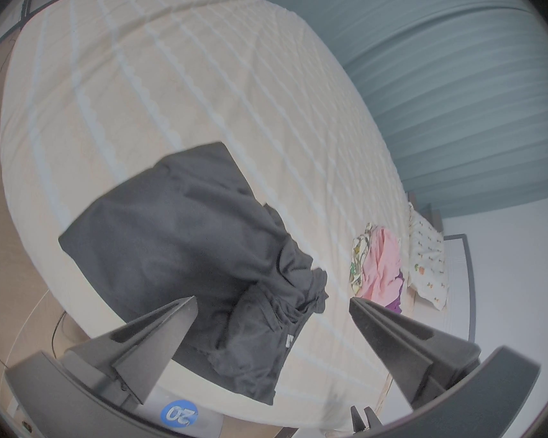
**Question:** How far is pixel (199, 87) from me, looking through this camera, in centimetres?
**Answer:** About 20.6 centimetres from the camera.

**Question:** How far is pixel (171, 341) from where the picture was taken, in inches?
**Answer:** Pixel (171, 341) sits about 2.3 inches away.

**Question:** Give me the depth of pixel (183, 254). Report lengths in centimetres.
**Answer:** About 15.8 centimetres.

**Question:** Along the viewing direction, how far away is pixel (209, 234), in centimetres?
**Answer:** I'd estimate 17.5 centimetres.

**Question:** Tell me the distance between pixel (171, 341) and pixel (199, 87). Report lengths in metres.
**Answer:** Roughly 0.312 metres in a straight line.

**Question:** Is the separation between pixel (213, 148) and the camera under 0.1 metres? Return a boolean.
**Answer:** false

